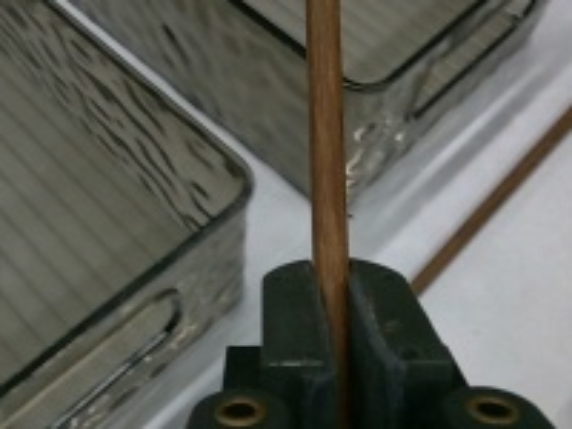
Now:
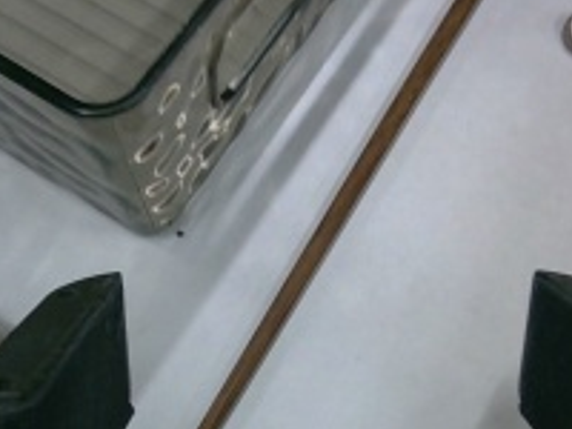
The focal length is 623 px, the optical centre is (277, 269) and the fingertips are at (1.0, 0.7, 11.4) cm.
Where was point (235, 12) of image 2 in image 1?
[441, 55]
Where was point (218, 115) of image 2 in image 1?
[405, 129]
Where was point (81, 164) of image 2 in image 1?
[310, 137]
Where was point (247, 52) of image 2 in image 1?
[431, 90]
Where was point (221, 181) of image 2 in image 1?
[386, 186]
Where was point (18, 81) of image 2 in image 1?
[308, 61]
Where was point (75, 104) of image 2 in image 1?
[342, 79]
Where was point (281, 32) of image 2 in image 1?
[454, 84]
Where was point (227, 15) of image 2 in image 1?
[437, 55]
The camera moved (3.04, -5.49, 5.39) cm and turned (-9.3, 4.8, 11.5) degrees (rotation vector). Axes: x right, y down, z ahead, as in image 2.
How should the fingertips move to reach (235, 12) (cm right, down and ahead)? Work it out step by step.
In image 1: (441, 55)
Lens distortion: small
With the camera's turn undone = (441, 55) rotated by (9.3, -4.8, -11.5) degrees = (338, -86)
Disparity in x = 338 - 235 = 103 px
Pixels from centre = 338 - 277 = 61 px
Depth = (focal length * move right - pixels from centre * move ahead) / disparity = (623 * 3.04 - 61 * 5.39) / 103 = (1893.92 - 328.79) / 103 = 1565.13 / 103 = 15.2 cm
Right of the camera = (x - centre x) * depth / focal length = (235 - 277) * 15.2 / 623 = -1.0 cm
Down from the camera = (y - centre y) * depth / focal length = (12 - 269) * 15.2 / 623 = -6.3 cm
From the fingertips = (right, down, depth) - fingertips = (-1.0, -6.3, 15.2) - (1.0, 0.7, 11.4) = (-2.0, -7.0, 3.8) cm
Between the fingers? no
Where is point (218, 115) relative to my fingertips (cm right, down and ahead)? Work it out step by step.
In image 1: (405, 129)
Lens distortion: small
With the camera's turn undone = (405, 129) rotated by (9.3, -4.8, -11.5) degrees = (315, 2)
Disparity in y = 2 - 115 = -113 px
Pixels from centre = 2 - 269 = -267 px
Depth = (focal length * move down - pixels from centre * move ahead) / disparity = (623 * (-5.49) - (-267) * 5.39) / (-113) = (-3420.27 - (-1439.13)) / (-113) = -1981.14 / (-113) = 17.5 cm
Right of the camera = (x - centre x) * depth / focal length = (218 - 277) * 17.5 / 623 = -1.7 cm
Down from the camera = (y - centre y) * depth / focal length = (115 - 269) * 17.5 / 623 = -4.3 cm
From the fingertips = (right, down, depth) - fingertips = (-1.7, -4.3, 17.5) - (1.0, 0.7, 11.4) = (-2.7, -5.0, 6.1) cm
Between the fingers? no
